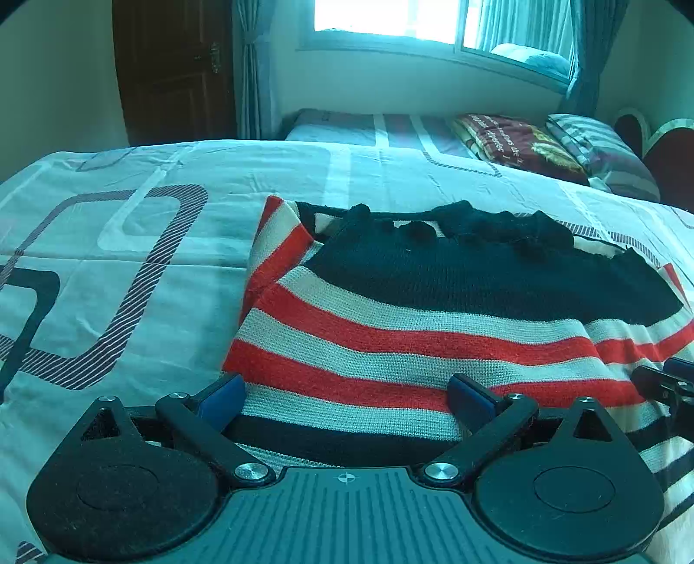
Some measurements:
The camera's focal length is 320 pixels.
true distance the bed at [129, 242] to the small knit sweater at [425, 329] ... 26 centimeters
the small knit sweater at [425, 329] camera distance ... 17 centimeters
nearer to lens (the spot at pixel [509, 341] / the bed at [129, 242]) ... the spot at pixel [509, 341]
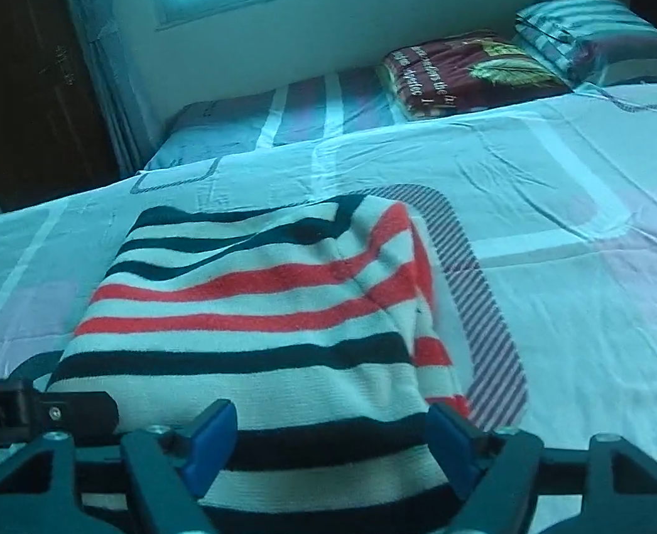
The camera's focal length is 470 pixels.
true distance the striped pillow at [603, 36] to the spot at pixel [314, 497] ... 145 centimeters
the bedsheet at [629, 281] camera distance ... 26 centimeters
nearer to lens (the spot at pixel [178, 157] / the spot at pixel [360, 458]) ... the spot at pixel [360, 458]
